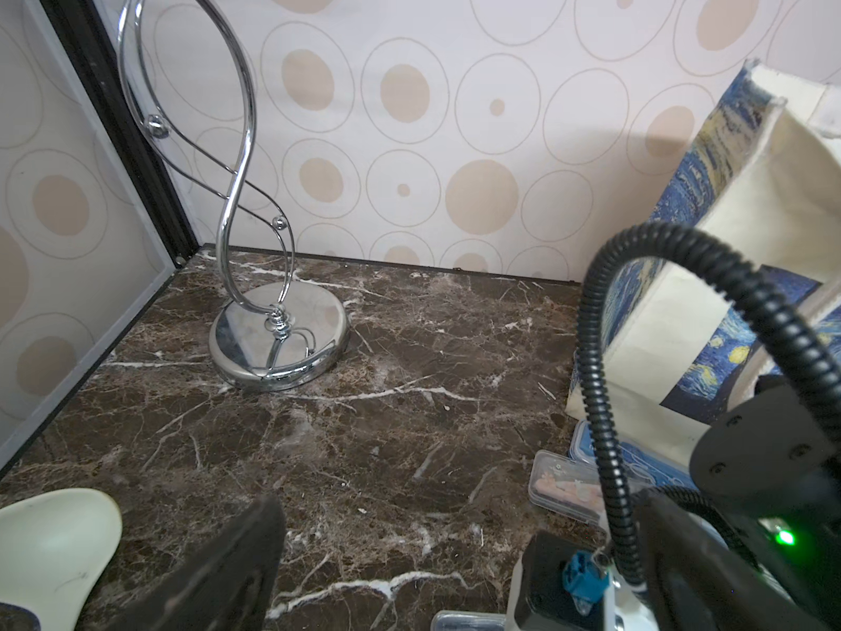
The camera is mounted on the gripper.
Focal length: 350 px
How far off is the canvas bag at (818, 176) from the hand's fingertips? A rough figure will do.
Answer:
232 millimeters.
